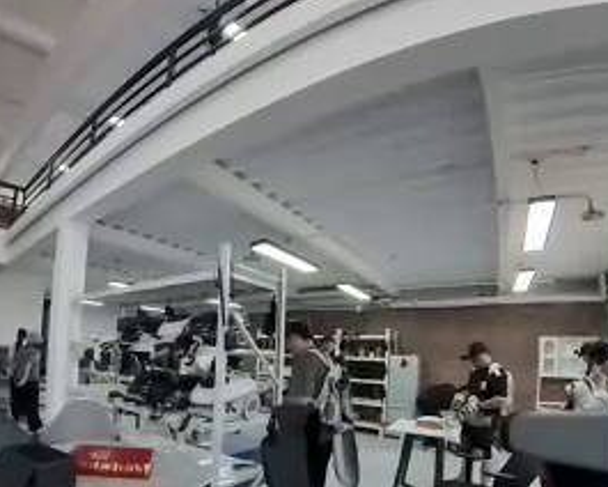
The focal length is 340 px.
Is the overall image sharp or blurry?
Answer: Blurry
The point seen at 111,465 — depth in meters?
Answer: 0.8 meters
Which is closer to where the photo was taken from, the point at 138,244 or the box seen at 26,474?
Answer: The box seen at 26,474
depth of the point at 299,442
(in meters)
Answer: 1.8 meters
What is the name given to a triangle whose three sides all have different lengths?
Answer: A scalene triangle
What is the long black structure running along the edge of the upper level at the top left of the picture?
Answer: A metal railing
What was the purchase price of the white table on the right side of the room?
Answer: The photo cannot show that
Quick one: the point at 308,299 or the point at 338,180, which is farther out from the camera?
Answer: The point at 308,299
